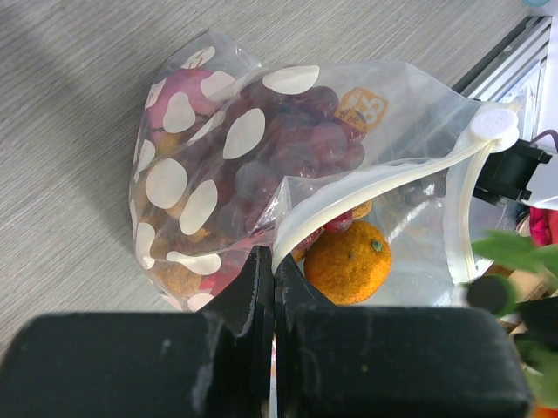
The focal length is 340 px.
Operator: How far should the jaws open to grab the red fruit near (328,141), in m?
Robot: The real-world width of the red fruit near (328,141) is close to 0.016 meters.
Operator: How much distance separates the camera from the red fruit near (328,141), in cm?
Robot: The red fruit near (328,141) appears at a camera distance of 15.3 centimeters.
